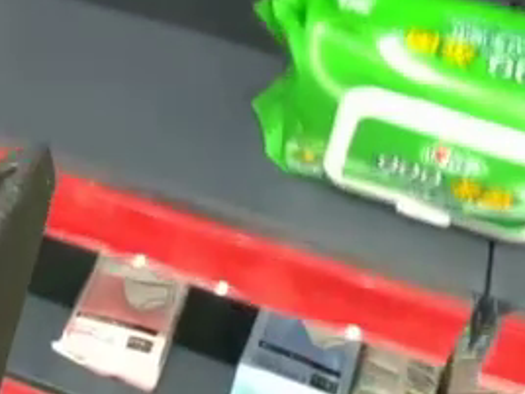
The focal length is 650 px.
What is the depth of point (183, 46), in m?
0.44
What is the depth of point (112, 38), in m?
0.43
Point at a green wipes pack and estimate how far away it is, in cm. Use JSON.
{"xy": [422, 106], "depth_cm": 28.7}
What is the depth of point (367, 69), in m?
0.29
